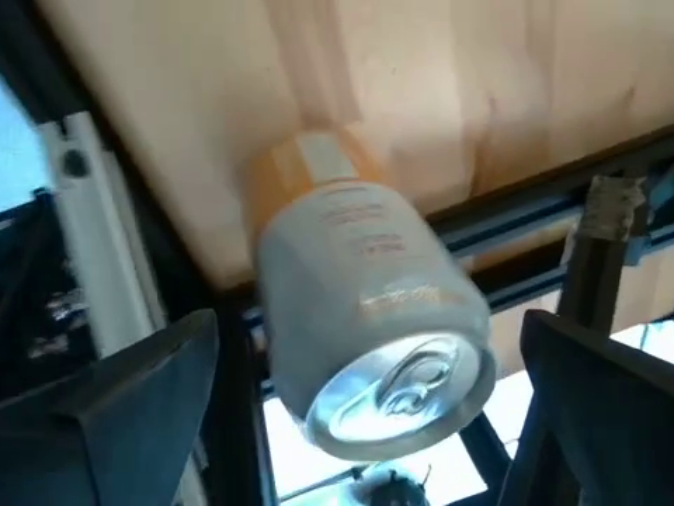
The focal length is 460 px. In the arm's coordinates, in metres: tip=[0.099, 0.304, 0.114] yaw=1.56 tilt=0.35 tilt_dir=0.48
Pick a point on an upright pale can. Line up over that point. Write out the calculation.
Upright pale can: at (371, 309)
Where the gripper would land: (333, 185)
Gap right in the picture ~ 0.002 m
Gap up in the picture ~ -0.011 m
Picture right, in the arm's axes = (cos(yaw), sin(yaw)) = (cos(1.56), sin(1.56)) = (0.011, 1.000)
Picture up, in the arm's axes = (-sin(yaw), cos(yaw)) = (-1.000, 0.011)
Move = gap right * picture right + gap up * picture up = 0.002 * (0.011, 1.000) + (-0.011) * (-1.000, 0.011) = (0.011, 0.002) m
New position = tip + move = (0.099, 0.304) + (0.011, 0.002) = (0.110, 0.306) m
Distance to move = sqrt(0.011**2 + 0.002**2) = 0.011 m
Lined up before moving (within 0.02 m)? 0.011 < 0.02, so yes
